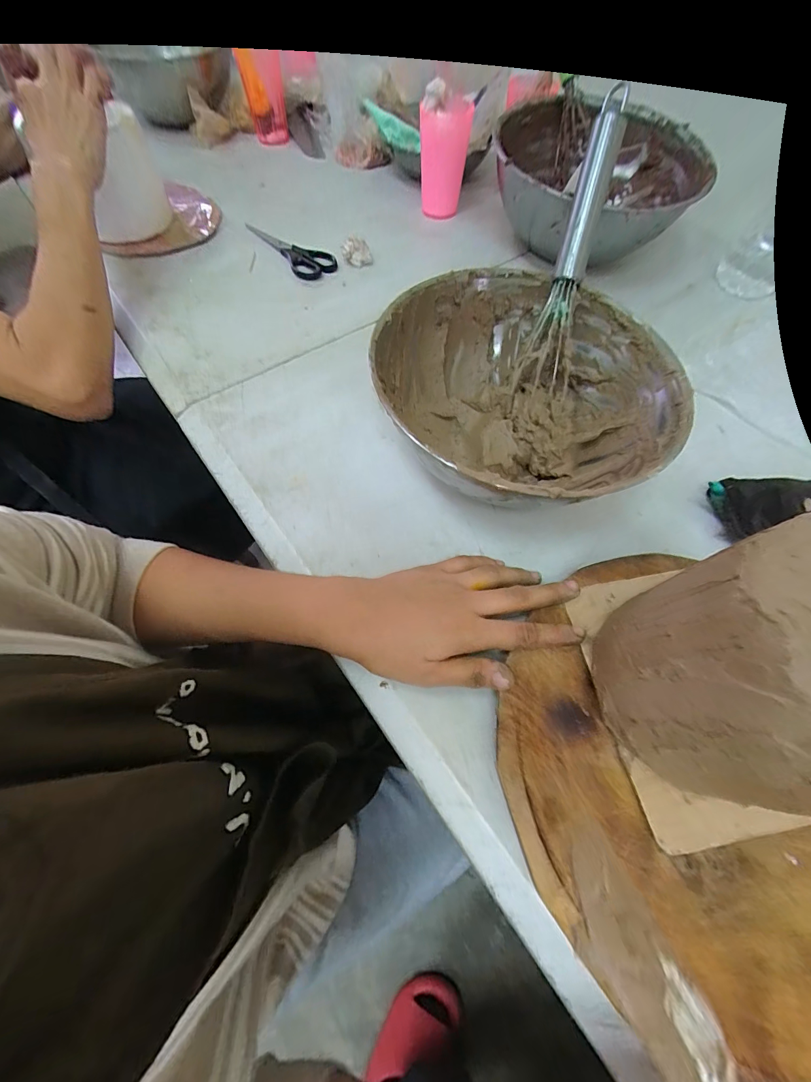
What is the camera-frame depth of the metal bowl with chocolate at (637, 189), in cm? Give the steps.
Edge pixels: (497, 179), (716, 179)
True span parallel to the image plane ≈ 27.1 cm
Span in the image = 716 − 497 = 219 px
Focal length ≈ 380 px
Depth = focal length × true span ÷ span in the image = 380 × 27.1 ÷ 219 = 47.0 cm
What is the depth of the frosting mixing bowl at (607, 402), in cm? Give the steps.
Edge pixels: (373, 386), (691, 386)
True span parallel to the image plane ≈ 27.9 cm
Span in the image = 691 − 373 = 318 px
Depth = focal length × true span ÷ span in the image = 380 × 27.9 ÷ 318 = 33.3 cm
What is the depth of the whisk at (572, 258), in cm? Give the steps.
Edge pixels: (612, 88), (535, 392)
True span parallel to the image plane ≈ 27.1 cm
Span in the image = √((612 − 535)² + (392 − 88)²) = 314 px
Depth = focal length × true span ÷ span in the image = 380 × 27.1 ÷ 314 = 32.8 cm
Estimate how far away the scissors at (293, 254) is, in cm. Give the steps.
Edge pixels: (245, 226), (336, 259)
True span parallel to the image plane ≈ 13.0 cm
Span in the image = √((336 − 245)² + (259 − 226)²) = 97 px
Depth = focal length × true span ÷ span in the image = 380 × 13.0 ÷ 97 = 50.9 cm
